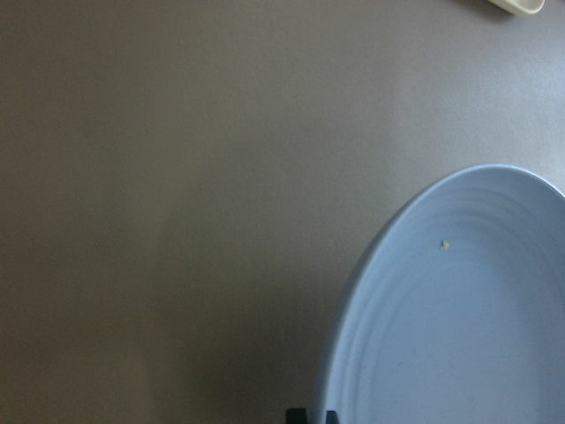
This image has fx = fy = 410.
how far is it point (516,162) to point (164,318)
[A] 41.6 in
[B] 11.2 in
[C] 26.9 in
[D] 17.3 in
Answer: [B] 11.2 in
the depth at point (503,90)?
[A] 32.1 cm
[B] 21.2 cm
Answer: [A] 32.1 cm
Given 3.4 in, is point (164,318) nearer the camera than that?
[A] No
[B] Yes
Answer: [A] No
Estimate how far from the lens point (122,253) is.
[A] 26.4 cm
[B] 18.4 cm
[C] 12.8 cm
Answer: [B] 18.4 cm
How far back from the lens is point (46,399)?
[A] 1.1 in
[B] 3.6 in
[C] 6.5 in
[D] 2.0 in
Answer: [C] 6.5 in
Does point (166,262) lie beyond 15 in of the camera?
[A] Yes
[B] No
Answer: [B] No
